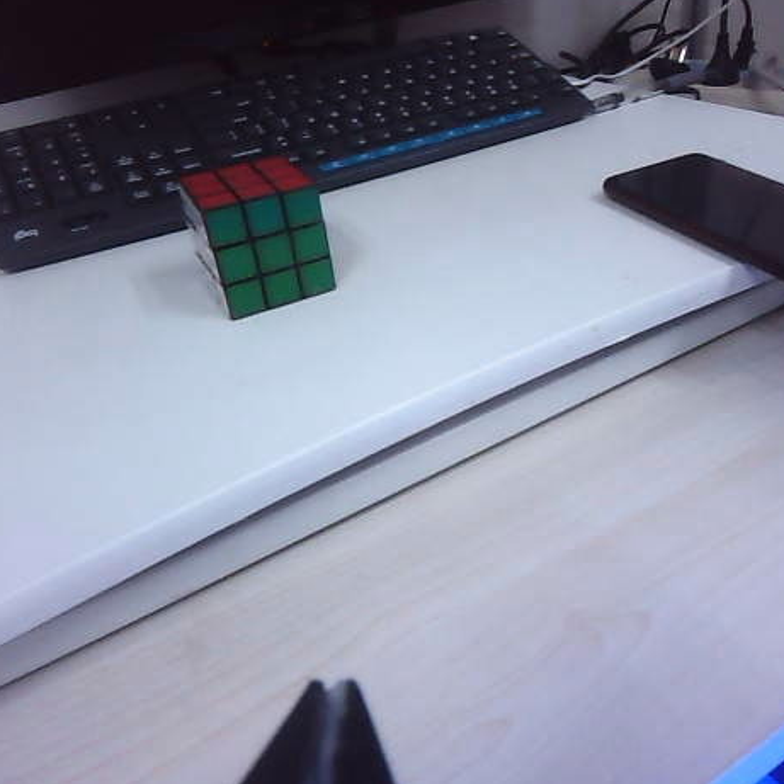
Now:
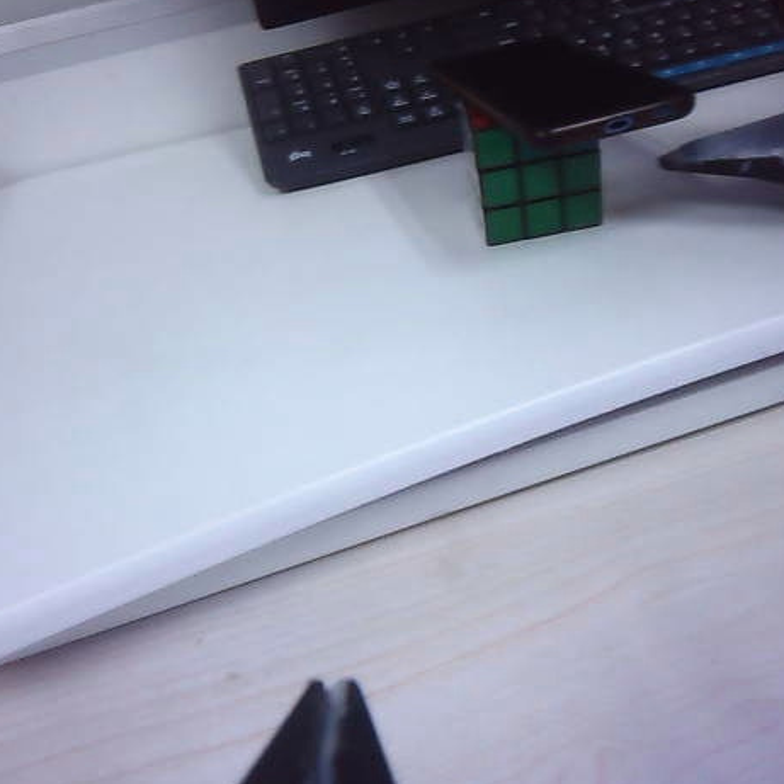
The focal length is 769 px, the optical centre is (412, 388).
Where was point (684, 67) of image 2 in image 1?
[403, 144]
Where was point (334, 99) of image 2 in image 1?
[63, 176]
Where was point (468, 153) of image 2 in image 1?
[197, 231]
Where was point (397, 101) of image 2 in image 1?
[130, 177]
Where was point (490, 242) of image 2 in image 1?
[233, 316]
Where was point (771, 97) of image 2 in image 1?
[480, 170]
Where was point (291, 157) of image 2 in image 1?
[17, 236]
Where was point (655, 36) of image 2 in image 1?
[378, 116]
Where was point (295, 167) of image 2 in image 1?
[21, 246]
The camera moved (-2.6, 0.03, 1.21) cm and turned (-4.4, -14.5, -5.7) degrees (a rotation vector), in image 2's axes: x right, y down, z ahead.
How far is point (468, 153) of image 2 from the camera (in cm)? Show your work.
Same point in image 1: (197, 231)
Lens distortion: small
With the camera's turn undone = (197, 231) rotated by (4.4, 14.5, 5.7) degrees = (414, 164)
Disparity in x = 414 - 468 = -54 px
Pixels from centre = 414 - 412 = 2 px
Depth = (focal length * move right - pixels from centre * move ahead) / disparity = (769 * (-2.6) - 2 * 1.21) / (-54) = (-1999.4 - 2.42) / (-54) = -2001.82 / (-54) = 37.1 cm
